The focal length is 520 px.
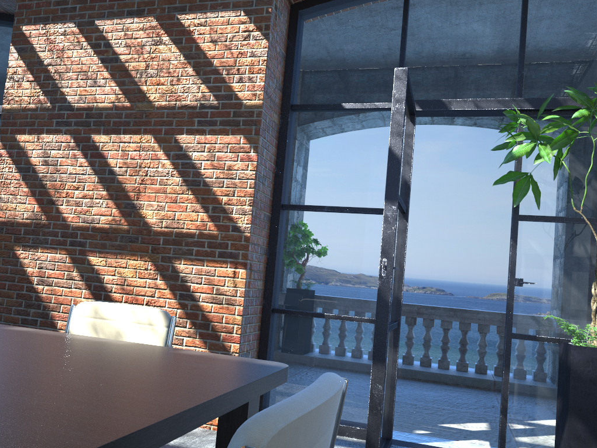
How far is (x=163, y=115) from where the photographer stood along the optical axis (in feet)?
13.4

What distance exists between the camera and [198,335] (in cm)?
376

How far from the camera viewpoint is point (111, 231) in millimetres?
4089

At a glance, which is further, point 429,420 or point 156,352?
point 429,420

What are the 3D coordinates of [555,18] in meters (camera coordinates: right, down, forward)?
(1.86, -1.48, 3.82)

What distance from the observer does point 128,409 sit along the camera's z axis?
1.02m

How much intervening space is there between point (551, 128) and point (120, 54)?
3.31 metres

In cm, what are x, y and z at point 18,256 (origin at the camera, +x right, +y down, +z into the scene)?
(-233, 27, 431)

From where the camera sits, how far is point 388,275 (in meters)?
3.08

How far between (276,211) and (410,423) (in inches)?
82.9

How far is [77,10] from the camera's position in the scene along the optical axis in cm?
447

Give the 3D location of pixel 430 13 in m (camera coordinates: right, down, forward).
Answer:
(1.02, -1.63, 4.09)

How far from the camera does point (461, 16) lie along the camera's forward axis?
4.01 m

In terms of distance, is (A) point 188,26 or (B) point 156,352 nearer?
(B) point 156,352

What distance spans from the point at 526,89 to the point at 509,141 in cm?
49

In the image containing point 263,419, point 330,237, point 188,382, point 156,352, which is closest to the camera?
point 263,419

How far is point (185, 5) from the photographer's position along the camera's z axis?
13.7 ft

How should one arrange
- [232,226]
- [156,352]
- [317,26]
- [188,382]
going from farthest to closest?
1. [317,26]
2. [232,226]
3. [156,352]
4. [188,382]

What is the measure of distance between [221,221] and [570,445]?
2.61 meters

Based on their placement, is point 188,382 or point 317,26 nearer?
point 188,382

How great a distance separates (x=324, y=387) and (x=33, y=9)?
16.1 feet

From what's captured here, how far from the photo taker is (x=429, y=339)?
6.97 metres

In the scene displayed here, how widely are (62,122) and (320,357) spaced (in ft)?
9.39
